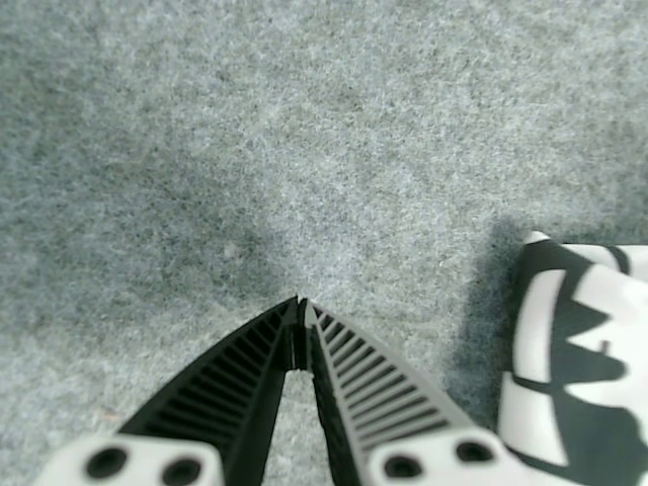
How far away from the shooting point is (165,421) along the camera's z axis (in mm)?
78

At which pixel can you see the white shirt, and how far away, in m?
(577, 366), 0.114 m

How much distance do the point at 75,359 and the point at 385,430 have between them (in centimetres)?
9.2

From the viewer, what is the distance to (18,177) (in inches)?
4.77

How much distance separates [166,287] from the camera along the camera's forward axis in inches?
4.98

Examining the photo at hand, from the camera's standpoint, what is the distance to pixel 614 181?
136 mm

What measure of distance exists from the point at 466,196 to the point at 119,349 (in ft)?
0.348

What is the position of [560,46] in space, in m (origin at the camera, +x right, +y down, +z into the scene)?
(0.070, -0.055, 0.132)

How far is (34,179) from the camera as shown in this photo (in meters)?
0.122

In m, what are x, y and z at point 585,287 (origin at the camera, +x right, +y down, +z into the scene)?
(0.068, 0.012, 0.117)

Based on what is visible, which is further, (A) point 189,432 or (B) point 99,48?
(B) point 99,48

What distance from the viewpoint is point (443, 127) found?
0.131 m

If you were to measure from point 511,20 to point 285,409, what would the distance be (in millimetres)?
127

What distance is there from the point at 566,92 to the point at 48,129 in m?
0.143

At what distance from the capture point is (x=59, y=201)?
123 mm

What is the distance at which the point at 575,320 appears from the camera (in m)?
0.116
